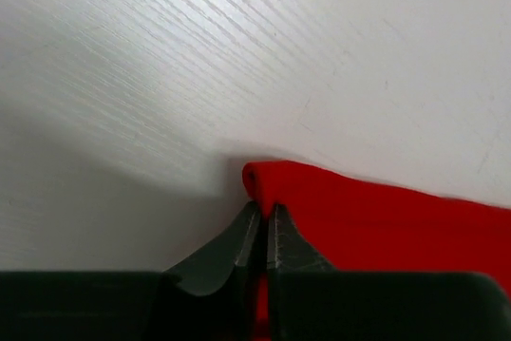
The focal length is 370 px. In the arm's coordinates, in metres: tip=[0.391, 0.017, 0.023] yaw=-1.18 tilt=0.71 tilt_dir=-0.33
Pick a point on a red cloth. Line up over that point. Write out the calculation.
Red cloth: at (368, 227)
Going straight down, the gripper lands at: (251, 198)
Offset right in the image ≈ 0.062 m
Offset up in the image ≈ -0.029 m
Image right, in the arm's axes = (cos(yaw), sin(yaw)) = (cos(-1.18), sin(-1.18)) = (0.381, -0.925)
Image up, in the arm's axes = (-sin(yaw), cos(yaw)) = (0.925, 0.381)
Move = offset right × image right + offset up × image up = 0.062 × (0.381, -0.925) + (-0.029) × (0.925, 0.381) = (-0.003, -0.068) m
Target = tip + move = (0.391, 0.017) + (-0.003, -0.068) = (0.388, -0.051) m
Length of the move = √((-0.003)² + (-0.068)²) = 0.068 m
Already lined up (within 0.02 m)? 0.068 ≥ 0.02, so no
